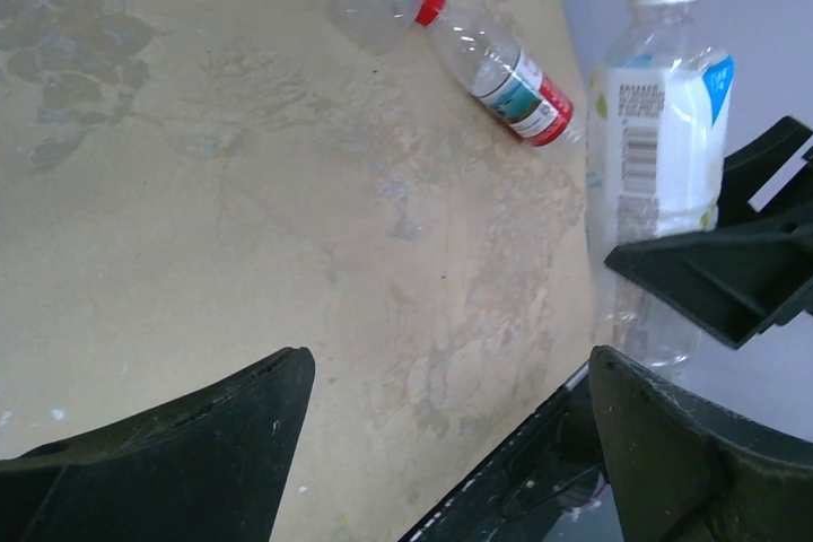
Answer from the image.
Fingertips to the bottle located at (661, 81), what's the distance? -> ~15.4 cm.
